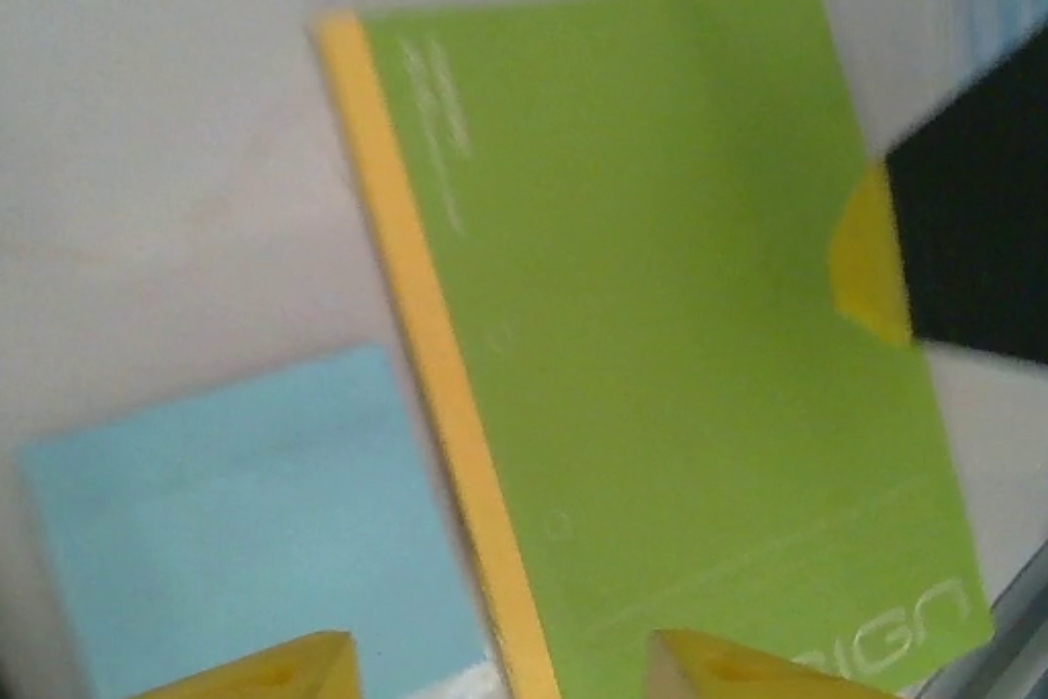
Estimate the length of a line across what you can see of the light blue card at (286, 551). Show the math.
True size ≈ 7.6 cm
Endpoints: (69, 616), (435, 507)
Size in the image = sqrt((435 - 69)^2 + (616 - 507)^2) = 382 px
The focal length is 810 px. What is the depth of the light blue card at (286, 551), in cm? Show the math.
Depth = focal length * true size / size in the image = 810 * 7.6 / 382 = 16.1 cm
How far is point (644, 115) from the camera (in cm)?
21.2
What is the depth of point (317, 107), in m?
0.185
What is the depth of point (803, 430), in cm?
22.1
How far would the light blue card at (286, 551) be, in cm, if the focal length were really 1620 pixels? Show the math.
Depth = focal length * true size / size in the image = 1620 * 7.6 / 382 = 32.2 cm
